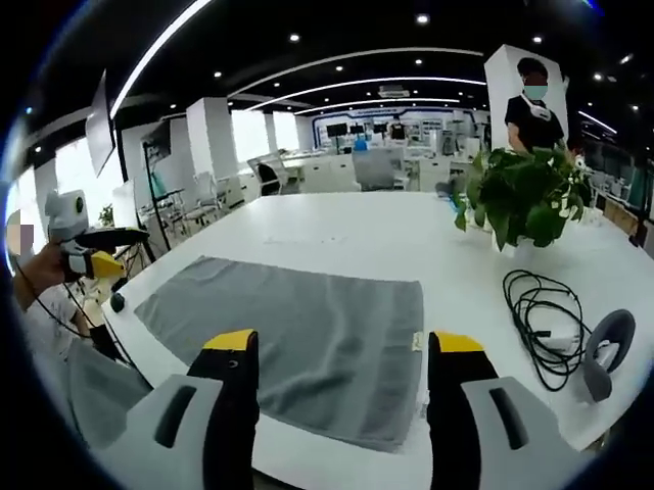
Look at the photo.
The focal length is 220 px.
> Please compute the straight-line distance between the leafy potted plant at pixel 521,194 and the grey towel at pixel 296,331. I need it in m. Digits only.
0.53
> What's the camera's distance to the grey towel at pixel 296,331, in m? Digits only.
0.36
> Estimate how far pixel 316,141 lies from the large white table at pixel 337,219 in the physical scene. I need it in m. Digits only.
6.23
> Which has the lower depth value, pixel 235,117 or the large white table at pixel 337,219?
large white table at pixel 337,219
